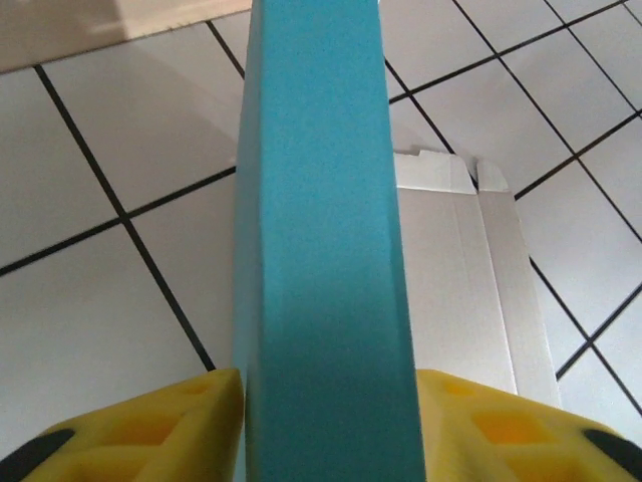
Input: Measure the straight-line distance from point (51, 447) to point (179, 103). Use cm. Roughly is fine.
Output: 20 cm
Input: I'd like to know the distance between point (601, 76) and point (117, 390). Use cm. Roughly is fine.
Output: 43 cm
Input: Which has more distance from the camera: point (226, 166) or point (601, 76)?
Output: point (601, 76)
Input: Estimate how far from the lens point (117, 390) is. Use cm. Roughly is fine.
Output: 17 cm
